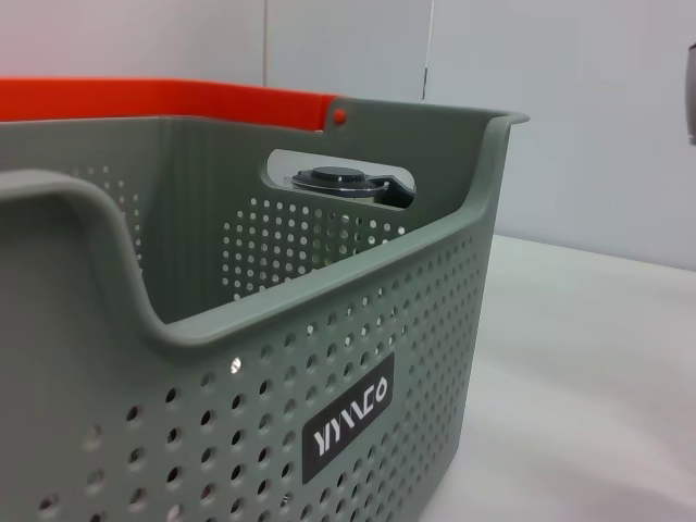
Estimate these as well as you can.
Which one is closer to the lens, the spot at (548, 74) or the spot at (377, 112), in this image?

spot at (377, 112)

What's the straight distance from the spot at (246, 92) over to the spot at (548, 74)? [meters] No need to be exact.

0.53

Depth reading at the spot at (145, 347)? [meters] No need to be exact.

0.14

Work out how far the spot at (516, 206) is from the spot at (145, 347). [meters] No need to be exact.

0.81

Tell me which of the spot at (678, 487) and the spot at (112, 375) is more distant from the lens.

spot at (678, 487)

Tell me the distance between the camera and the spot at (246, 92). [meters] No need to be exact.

0.44

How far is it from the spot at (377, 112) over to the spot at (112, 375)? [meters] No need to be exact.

0.29

